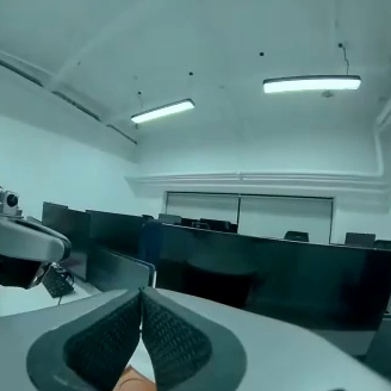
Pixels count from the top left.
Determine whether the point at 84,247 is positioned farther from the camera than the point at 195,43.
Answer: No.
Tell me which of the point at 167,47 and the point at 293,178 sits nearer to the lens.
Answer: The point at 167,47.
Is the point at 128,31 more remote from the camera than the point at 190,128?
Answer: No.
